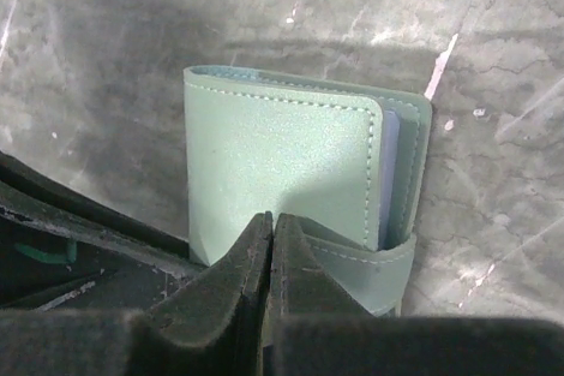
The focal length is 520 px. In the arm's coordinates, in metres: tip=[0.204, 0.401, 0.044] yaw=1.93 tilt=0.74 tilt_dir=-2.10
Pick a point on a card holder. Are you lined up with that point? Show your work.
Card holder: pixel (282, 150)
Where the gripper would land if it went straight down: (327, 187)
Gap right in the image ≈ 0.000 m
Gap up in the image ≈ 0.020 m
Image right, in the arm's axes = (cos(yaw), sin(yaw)) = (cos(1.93), sin(1.93)) = (-0.352, 0.936)
Image up, in the arm's axes = (-sin(yaw), cos(yaw)) = (-0.936, -0.352)
Move = gap right · image right + gap up · image up = 0.000 · (-0.352, 0.936) + 0.020 · (-0.936, -0.352) = (-0.019, -0.007) m
Target = tip + move = (0.204, 0.401) + (-0.019, -0.007) = (0.185, 0.394) m
Distance to move = √((-0.019)² + (-0.007)²) = 0.02025 m
Lined up (within 0.02 m)? 0.02025 ≥ 0.02, so no
